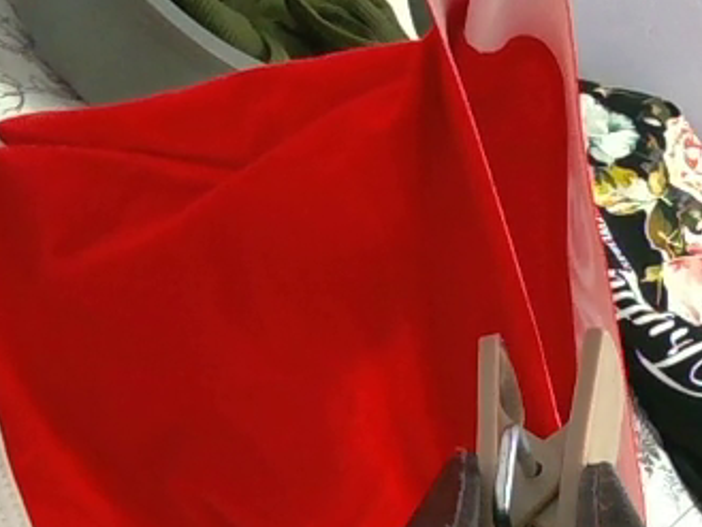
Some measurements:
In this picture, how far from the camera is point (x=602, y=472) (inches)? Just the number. 5.0
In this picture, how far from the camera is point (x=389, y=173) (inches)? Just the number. 7.3
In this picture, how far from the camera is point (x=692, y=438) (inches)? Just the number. 19.1
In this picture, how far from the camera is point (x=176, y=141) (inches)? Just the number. 8.4
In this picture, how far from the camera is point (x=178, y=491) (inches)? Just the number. 8.8
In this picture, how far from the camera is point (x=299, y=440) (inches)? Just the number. 8.1
